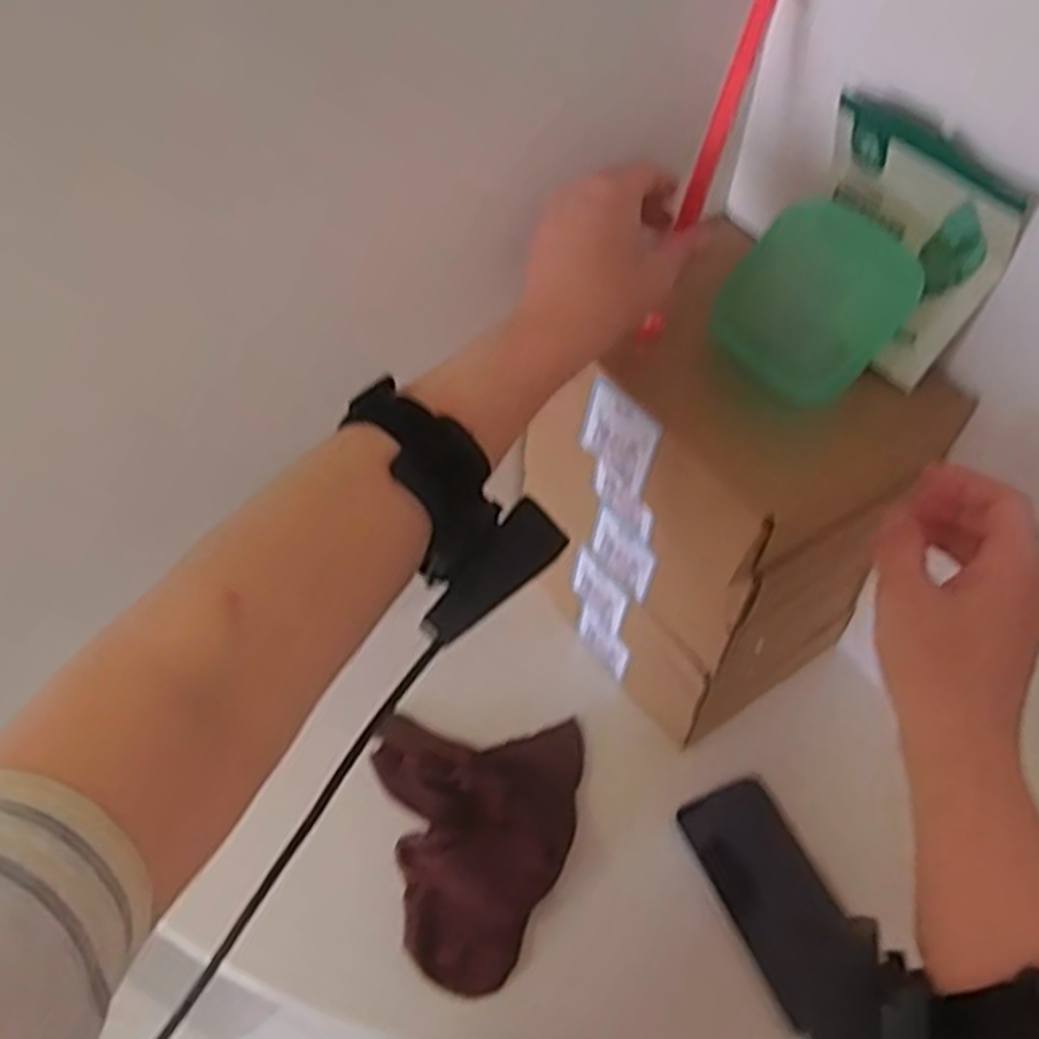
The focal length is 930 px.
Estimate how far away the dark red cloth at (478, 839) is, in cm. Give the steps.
Edges: (470, 745), (470, 998)
Real size ≈ 15.9 cm
Apparent size = 998 − 745 = 253 px
Distance = focal length × real size ÷ apparent size = 930 × 15.9 ÷ 253 = 58.4 cm
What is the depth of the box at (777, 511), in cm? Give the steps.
Edges: (937, 371), (638, 705)
Real size ≈ 28.0 cm
Apparent size = √((937 − 638)² + (705 − 371)²) = 448 px
Distance = focal length × real size ÷ apparent size = 930 × 28.0 ÷ 448 = 58.1 cm
